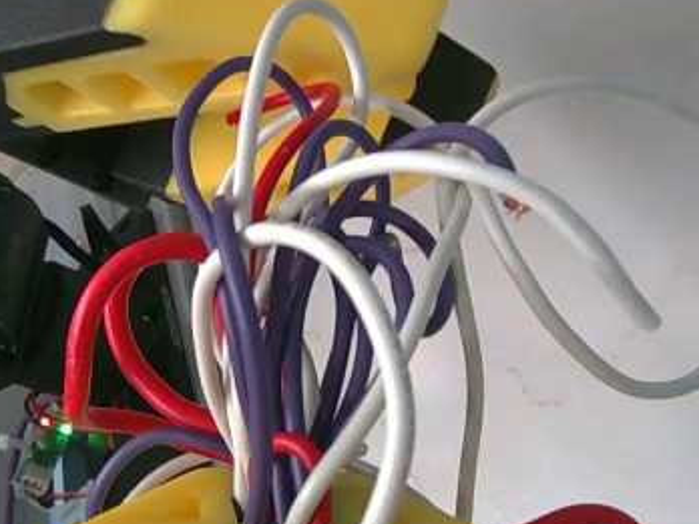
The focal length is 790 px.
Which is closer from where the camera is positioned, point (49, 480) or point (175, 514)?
point (175, 514)

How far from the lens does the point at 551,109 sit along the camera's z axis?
295 millimetres

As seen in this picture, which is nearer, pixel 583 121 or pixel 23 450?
pixel 583 121

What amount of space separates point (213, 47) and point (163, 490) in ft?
0.168

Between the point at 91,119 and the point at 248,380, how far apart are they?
0.056 meters

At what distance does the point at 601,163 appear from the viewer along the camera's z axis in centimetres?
27.1

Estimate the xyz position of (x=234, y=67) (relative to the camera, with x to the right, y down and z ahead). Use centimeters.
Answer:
(-1.4, -2.4, 9.4)

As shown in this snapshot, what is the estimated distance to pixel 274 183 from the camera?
90 millimetres

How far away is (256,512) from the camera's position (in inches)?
3.00

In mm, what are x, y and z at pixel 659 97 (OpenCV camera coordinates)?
(99, -53, 260)

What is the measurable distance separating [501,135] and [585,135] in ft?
0.115

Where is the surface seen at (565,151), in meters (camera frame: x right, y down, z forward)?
(0.075, -0.039, 0.284)

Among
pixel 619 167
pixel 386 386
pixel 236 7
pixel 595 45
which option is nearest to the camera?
pixel 386 386

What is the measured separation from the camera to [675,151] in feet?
0.838

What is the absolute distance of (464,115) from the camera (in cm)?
12.7

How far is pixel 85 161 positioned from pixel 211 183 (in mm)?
28

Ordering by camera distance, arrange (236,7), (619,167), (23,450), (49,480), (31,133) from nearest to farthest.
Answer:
(236,7)
(31,133)
(619,167)
(49,480)
(23,450)

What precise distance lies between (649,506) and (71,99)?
18.5 cm

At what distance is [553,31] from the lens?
0.309 meters

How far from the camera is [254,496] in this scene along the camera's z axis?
3.00 inches

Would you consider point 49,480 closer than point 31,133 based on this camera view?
No

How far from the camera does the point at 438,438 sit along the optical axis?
272mm

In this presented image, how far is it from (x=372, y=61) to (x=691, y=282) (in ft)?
0.550
